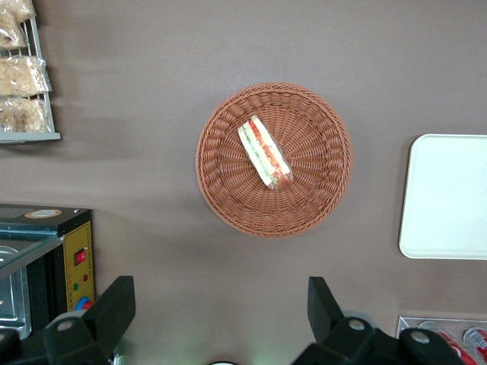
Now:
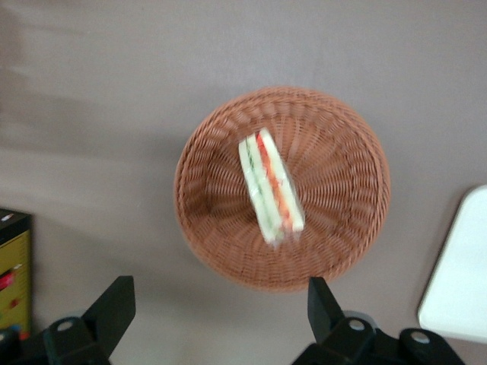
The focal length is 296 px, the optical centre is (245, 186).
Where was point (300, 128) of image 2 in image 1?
[280, 111]
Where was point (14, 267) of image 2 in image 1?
[85, 247]
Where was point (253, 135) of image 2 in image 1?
[246, 122]
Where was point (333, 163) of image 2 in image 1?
[308, 133]
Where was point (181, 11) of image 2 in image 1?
[185, 46]
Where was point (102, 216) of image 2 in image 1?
[143, 202]
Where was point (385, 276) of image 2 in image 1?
[366, 217]
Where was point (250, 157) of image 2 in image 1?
[247, 135]
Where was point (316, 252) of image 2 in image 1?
[308, 203]
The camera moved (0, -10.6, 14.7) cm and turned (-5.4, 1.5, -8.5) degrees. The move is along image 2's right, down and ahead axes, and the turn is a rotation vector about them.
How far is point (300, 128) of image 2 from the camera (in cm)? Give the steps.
Same point in image 1: (280, 111)
Lens distortion: small
With the camera's turn undone = (280, 111) rotated by (5.4, -1.5, 8.5) degrees = (286, 87)
Shift in y = 87 - 128 = -41 px
Pixels from centre = 87 - 186 = -99 px
Depth = (focal length · move down - pixels from centre · move ahead) / shift = (296 · (-10.6) - (-99) · 14.7) / (-41) = (-3137.6 - (-1455.3)) / (-41) = -1682.3 / (-41) = 41.0 cm
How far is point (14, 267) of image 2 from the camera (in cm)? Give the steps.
Same point in image 1: (85, 247)
Lens distortion: small
With the camera's turn undone = (85, 247) rotated by (5.4, -1.5, 8.5) degrees = (71, 194)
Shift in y = 194 - 267 = -73 px
Pixels from centre = 194 - 186 = 8 px
Depth = (focal length · move down - pixels from centre · move ahead) / shift = (296 · (-10.6) - 8 · 14.7) / (-73) = (-3137.6 - 117.6) / (-73) = -3255.2 / (-73) = 44.6 cm
